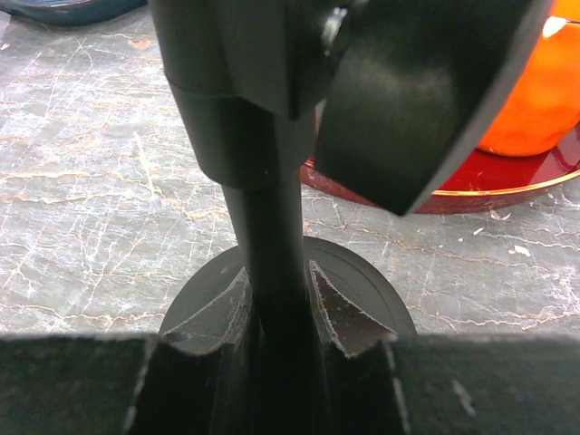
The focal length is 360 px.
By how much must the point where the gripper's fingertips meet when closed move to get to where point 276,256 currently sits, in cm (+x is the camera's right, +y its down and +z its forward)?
(-0.1, -1.1, -6.0)

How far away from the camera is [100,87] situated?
0.29 meters

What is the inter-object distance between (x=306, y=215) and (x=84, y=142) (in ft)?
0.54

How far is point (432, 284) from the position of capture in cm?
17.8

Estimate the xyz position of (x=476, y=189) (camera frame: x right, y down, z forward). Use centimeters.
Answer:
(11.3, -1.7, 21.1)

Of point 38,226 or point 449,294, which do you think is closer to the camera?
point 449,294

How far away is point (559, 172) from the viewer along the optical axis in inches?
8.49

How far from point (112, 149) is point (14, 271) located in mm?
98

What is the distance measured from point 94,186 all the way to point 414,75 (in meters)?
0.23

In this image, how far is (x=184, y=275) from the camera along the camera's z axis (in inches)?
7.14

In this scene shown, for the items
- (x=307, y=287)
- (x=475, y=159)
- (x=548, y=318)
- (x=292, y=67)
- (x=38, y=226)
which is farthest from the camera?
(x=475, y=159)

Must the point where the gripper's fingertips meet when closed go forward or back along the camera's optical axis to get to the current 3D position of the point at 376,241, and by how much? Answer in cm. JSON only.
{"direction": "forward", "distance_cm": 4.4}

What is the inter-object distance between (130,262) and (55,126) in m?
0.14

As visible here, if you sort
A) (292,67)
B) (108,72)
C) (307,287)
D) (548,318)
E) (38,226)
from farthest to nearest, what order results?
(108,72) → (38,226) → (548,318) → (307,287) → (292,67)

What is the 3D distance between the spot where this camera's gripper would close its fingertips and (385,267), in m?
0.06

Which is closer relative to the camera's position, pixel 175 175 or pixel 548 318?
pixel 548 318

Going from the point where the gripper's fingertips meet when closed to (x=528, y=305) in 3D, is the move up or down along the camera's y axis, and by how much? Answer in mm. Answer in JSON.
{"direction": "down", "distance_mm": 22}

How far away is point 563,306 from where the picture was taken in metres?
0.17

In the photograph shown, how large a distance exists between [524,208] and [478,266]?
5.6 cm

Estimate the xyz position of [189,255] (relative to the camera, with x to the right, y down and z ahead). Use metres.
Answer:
(-0.052, 0.020, 0.189)

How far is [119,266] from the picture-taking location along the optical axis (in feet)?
0.60

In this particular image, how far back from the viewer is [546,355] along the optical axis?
34 millimetres

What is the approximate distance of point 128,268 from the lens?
18.4 centimetres

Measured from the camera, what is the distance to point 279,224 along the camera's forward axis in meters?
0.08

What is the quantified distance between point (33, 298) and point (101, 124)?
0.14 m

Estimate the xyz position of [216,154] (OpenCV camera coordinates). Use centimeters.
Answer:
(-1.2, -1.1, 6.1)

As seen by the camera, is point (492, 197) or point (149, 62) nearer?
point (492, 197)
